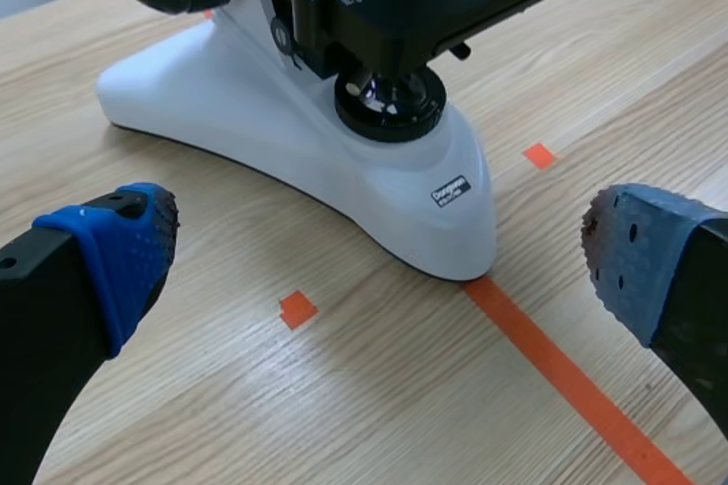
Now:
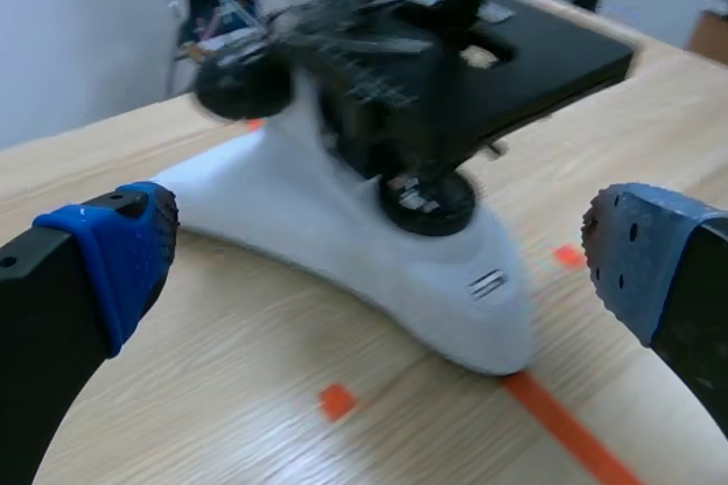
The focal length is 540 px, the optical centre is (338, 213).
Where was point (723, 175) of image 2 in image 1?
[707, 66]
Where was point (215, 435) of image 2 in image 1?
[177, 344]
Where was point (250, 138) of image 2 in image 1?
[199, 31]
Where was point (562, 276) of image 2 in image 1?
[530, 177]
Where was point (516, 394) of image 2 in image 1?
[476, 298]
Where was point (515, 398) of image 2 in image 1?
[475, 302]
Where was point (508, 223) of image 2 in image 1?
[480, 120]
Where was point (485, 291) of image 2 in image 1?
[450, 198]
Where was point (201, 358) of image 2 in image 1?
hidden
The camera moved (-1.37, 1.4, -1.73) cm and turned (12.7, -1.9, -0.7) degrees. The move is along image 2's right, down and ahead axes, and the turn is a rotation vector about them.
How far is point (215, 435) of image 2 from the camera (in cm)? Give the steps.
Same point in image 1: (177, 344)
Lens distortion: small
Without the rotation = (177, 344) rotated by (-12.7, 1.9, 0.7) degrees = (181, 476)
Parallax in y = 476 − 435 = 41 px
Pixels from centre = 476 − 213 = 263 px
Depth = (focal length × move down − pixels from centre × move ahead) / parallax = (540 × 1.4 − 263 × (-1.73)) / 41 = (756 − (-454.99)) / 41 = 1210.99 / 41 = 29.5 cm
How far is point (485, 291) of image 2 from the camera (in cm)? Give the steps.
Same point in image 1: (450, 198)
Lens distortion: small
Without the rotation = (450, 198) rotated by (-12.7, 1.9, 0.7) degrees = (471, 321)
Parallax in y = 321 − 291 = 30 px
Pixels from centre = 321 − 213 = 108 px
Depth = (focal length × move down − pixels from centre × move ahead) / parallax = (540 × 1.4 − 108 × (-1.73)) / 30 = (756 − (-186.84)) / 30 = 942.84 / 30 = 31.4 cm
